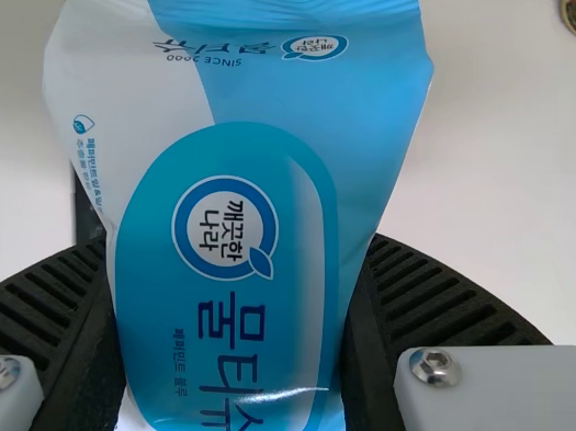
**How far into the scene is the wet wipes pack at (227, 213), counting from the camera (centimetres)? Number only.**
7.8

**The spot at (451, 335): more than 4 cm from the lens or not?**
yes

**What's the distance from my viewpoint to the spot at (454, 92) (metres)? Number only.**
0.178

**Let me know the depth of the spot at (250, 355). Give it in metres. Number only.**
0.084

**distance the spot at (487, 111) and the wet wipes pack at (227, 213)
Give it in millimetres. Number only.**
145

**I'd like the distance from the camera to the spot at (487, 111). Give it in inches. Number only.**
7.1

